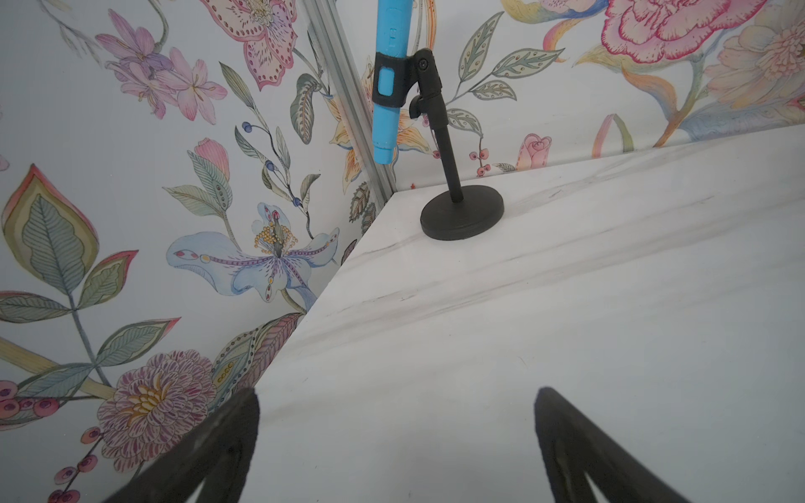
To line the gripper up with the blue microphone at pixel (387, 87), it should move 12 mm to the left and 93 mm up.
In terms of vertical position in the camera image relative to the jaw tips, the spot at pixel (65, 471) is further down.
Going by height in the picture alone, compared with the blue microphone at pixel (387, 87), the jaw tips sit lower.
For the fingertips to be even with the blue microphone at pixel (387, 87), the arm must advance 280 mm.
